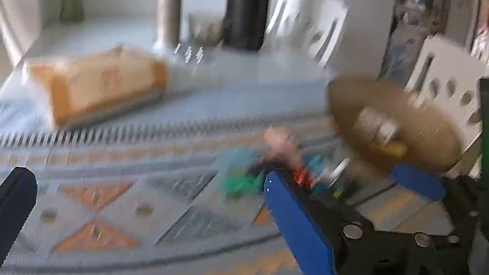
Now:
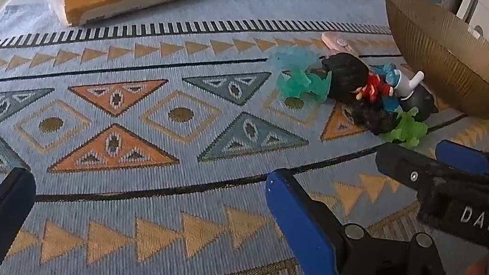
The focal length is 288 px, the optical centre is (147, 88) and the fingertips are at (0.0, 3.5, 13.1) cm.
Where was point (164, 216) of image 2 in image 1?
out of view
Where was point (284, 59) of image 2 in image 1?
[230, 158]
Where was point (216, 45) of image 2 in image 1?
[175, 148]
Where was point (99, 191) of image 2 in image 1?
[87, 265]
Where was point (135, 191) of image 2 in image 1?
[112, 265]
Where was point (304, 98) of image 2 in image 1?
[242, 190]
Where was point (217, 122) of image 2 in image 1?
[171, 215]
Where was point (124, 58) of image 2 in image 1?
[102, 161]
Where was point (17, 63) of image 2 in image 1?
[15, 161]
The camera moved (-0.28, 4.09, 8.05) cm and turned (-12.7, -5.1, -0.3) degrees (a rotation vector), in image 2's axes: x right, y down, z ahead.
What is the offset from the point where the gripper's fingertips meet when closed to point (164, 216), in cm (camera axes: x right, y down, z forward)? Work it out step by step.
Match in image 1: out of view, so can't triangulate
Depth ~ 15.1 cm
Right of the camera ~ 1.0 cm
Down from the camera ~ 7.2 cm
Offset = (right, down, depth) - fingertips = (1.0, 7.2, 15.1) - (0.0, 3.5, 13.1) = (1.0, 3.7, 2.0) cm
If I closed now, would that point be between the fingertips? no
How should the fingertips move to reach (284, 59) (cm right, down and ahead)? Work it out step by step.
Match in image 1: (230, 158)
Lens distortion: too large to triangulate
Depth ~ 25.7 cm
Right of the camera ~ 13.3 cm
Down from the camera ~ -2.9 cm
Offset = (right, down, depth) - fingertips = (13.3, -2.9, 25.7) - (0.0, 3.5, 13.1) = (13.3, -6.4, 12.6) cm
If I closed now, would that point be between the fingertips? no
